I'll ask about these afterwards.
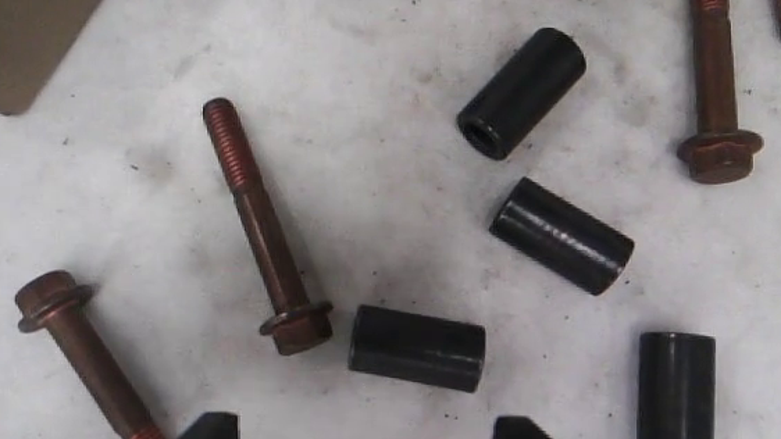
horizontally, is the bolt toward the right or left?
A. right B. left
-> B. left
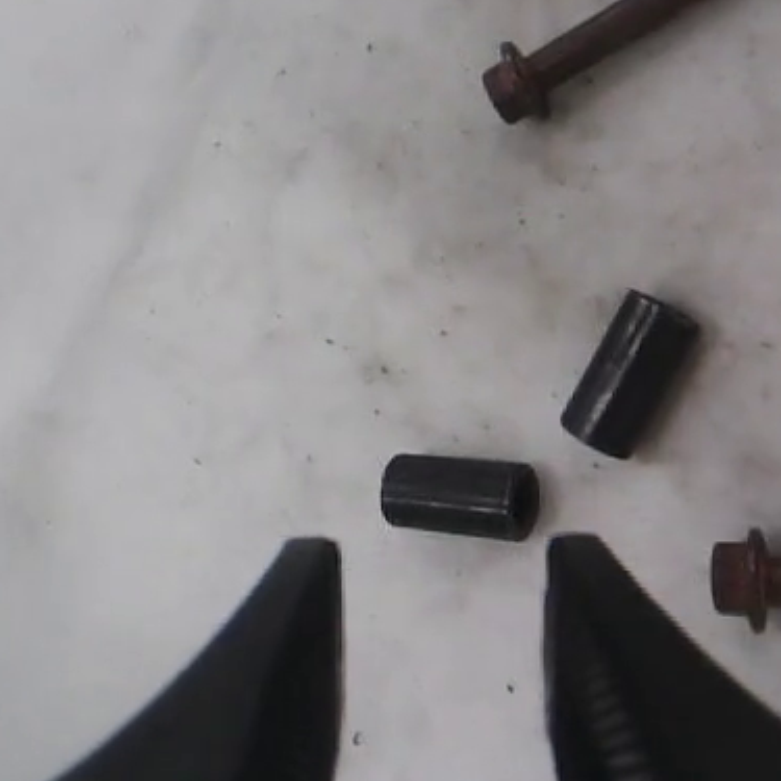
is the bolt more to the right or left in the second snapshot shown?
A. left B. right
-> B. right
